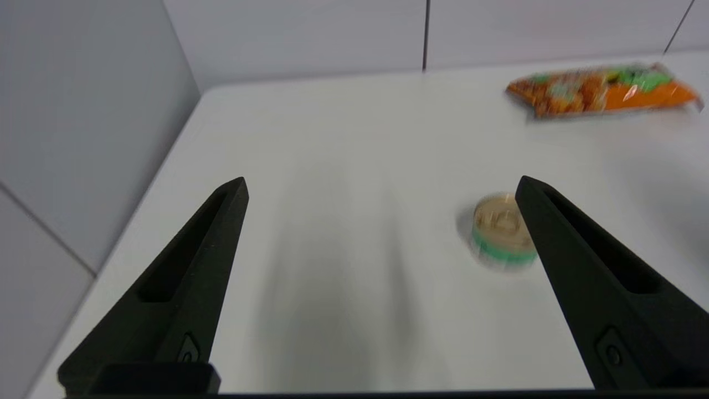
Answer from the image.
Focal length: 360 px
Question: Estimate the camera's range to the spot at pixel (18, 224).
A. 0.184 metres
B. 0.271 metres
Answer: B

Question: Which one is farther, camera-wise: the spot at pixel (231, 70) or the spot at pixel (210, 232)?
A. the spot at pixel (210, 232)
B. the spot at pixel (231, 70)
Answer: B

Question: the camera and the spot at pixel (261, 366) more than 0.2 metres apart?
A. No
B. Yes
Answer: B

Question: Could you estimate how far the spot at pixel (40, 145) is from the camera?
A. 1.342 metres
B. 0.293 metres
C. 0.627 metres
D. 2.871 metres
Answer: B

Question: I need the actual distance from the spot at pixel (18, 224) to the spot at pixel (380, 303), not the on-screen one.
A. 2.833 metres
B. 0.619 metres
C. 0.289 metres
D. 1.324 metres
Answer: C

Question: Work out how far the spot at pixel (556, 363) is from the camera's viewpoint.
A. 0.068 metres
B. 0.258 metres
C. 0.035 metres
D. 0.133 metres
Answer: B

